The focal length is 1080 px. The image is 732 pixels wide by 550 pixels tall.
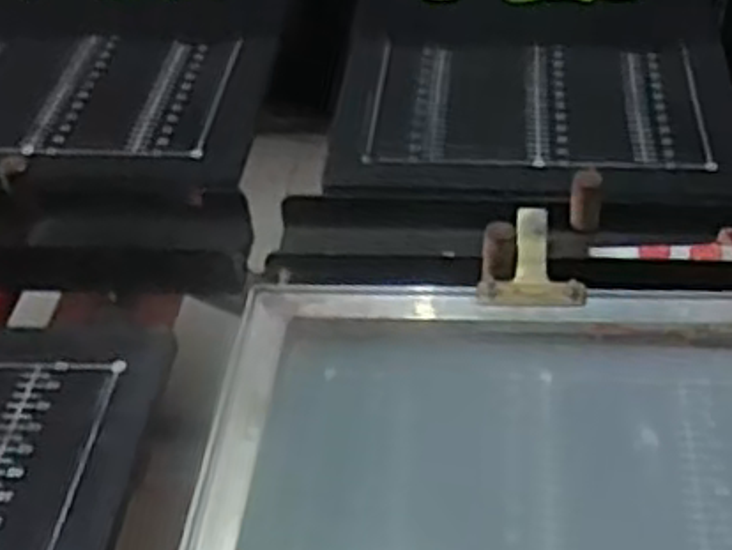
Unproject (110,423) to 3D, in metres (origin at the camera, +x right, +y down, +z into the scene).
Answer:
(-0.179, 0.105, 0.777)

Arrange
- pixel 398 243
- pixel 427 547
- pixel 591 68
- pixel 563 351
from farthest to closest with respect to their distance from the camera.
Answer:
pixel 591 68 → pixel 398 243 → pixel 563 351 → pixel 427 547

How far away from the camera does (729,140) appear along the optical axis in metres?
0.994

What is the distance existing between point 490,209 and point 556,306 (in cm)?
16.2

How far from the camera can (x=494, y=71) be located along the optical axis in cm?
109.3

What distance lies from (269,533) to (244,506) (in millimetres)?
24

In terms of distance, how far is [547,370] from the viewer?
77.5 centimetres

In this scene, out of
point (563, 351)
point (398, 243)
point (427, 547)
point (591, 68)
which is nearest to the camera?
point (427, 547)

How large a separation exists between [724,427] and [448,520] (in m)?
0.200

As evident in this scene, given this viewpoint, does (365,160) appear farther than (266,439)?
Yes

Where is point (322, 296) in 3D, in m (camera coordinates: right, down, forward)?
(-0.032, 0.016, 0.829)

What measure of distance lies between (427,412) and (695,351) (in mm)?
202

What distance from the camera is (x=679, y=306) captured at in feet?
2.625

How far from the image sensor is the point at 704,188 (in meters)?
0.940

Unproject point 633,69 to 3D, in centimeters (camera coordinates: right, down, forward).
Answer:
(27.0, -20.7, 107.5)

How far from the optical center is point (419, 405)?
769 millimetres

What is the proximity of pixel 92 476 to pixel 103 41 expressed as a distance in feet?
1.954

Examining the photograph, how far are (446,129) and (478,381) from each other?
0.325 m

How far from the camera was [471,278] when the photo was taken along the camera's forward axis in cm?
83.1

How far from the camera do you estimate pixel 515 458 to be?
0.731 metres

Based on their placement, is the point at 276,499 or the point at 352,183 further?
the point at 352,183

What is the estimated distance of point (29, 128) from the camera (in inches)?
41.61

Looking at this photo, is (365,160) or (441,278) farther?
(365,160)
